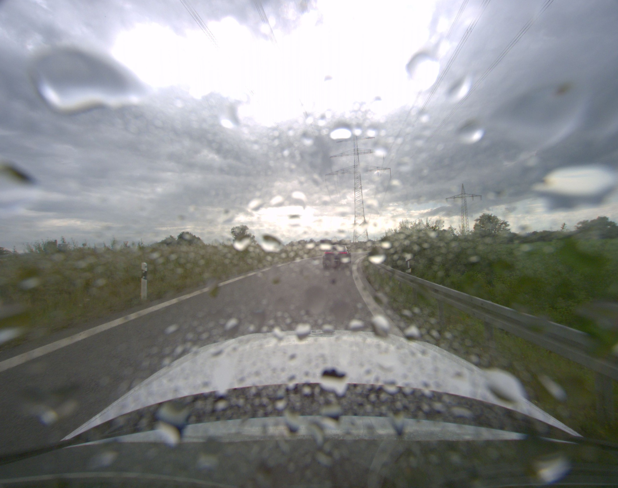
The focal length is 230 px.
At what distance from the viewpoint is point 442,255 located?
13.1m

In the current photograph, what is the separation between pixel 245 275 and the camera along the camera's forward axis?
36.8ft

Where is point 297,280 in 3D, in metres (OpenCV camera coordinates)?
(-0.65, 1.55, 9.54)

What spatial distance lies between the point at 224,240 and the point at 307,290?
74.6 feet

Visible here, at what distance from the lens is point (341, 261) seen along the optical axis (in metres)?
14.4

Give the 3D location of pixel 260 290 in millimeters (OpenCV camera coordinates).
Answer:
(-1726, 1556, 7556)

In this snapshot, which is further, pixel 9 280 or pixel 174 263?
pixel 174 263

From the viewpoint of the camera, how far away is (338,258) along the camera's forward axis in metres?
14.4

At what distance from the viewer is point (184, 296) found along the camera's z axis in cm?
669

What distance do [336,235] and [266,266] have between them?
595 centimetres

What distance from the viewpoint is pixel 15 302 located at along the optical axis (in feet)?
22.7

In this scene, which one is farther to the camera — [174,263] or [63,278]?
[174,263]

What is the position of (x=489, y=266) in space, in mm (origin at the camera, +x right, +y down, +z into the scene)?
(8760, 1149, 11489)

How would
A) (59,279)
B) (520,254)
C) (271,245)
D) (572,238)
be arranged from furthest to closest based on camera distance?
(271,245), (520,254), (59,279), (572,238)

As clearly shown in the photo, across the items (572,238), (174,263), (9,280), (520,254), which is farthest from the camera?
(174,263)

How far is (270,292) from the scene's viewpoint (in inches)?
284

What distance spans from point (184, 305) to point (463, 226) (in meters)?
14.1

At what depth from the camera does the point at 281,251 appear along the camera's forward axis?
108 feet

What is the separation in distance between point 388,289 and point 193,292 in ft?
20.2

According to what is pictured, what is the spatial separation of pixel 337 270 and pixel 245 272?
551 cm

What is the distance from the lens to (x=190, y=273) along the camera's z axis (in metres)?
13.8

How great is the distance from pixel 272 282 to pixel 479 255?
10486 millimetres

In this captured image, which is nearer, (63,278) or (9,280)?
(9,280)
